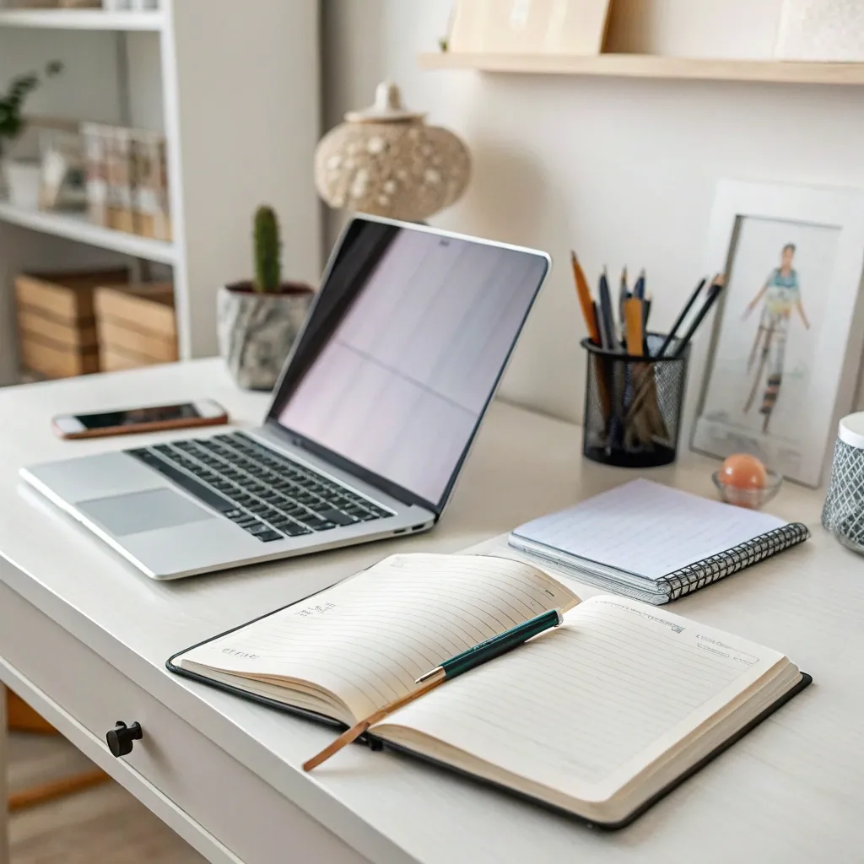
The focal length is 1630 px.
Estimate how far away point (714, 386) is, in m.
1.069
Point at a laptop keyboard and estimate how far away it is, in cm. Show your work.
Position in the image: (258, 487)
Edge pixels: (129, 450), (391, 515)
Size in pixels = √((391 − 129)² + (515 − 450)²) = 270 px
Real size ≈ 16.0 cm
Distance from the camera = focal length × real size ÷ size in pixels = 1630 × 16.0 ÷ 270 = 96.6 cm
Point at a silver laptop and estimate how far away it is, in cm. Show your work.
Position in the image: (327, 417)
Edge pixels: (129, 559), (548, 261)
Size in pixels = √((548 − 129)² + (559 − 261)²) = 514 px
Real size ≈ 31.1 cm
Distance from the camera = focal length × real size ÷ size in pixels = 1630 × 31.1 ÷ 514 = 98.6 cm
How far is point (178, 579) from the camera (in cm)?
84.8
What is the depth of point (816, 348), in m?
0.997
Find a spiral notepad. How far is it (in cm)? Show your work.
Position in the image: (655, 542)
Edge pixels: (510, 542), (807, 537)
Size in pixels = √((807 − 510)² + (542 − 537)²) = 297 px
Real size ≈ 16.2 cm
Distance from the camera = focal length × real size ÷ size in pixels = 1630 × 16.2 ÷ 297 = 88.9 cm
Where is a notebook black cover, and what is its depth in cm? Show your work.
Position in the image: (456, 770)
Edge pixels: (170, 667), (704, 765)
Size in pixels = √((704 − 170)² + (765 − 667)²) = 543 px
Real size ≈ 23.4 cm
Distance from the camera = focal length × real size ÷ size in pixels = 1630 × 23.4 ÷ 543 = 70.2 cm
